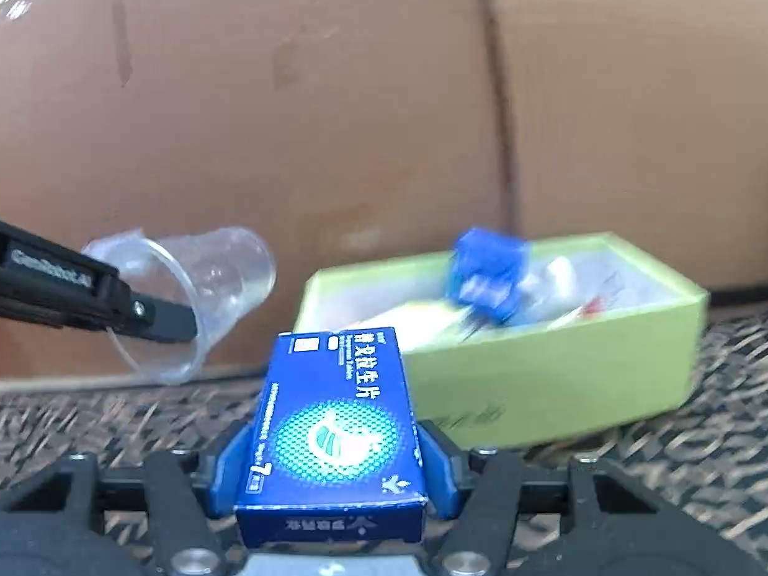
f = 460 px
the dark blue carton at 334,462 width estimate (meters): 0.04
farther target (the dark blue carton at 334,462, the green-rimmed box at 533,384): green-rimmed box
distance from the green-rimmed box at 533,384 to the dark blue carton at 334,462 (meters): 0.18
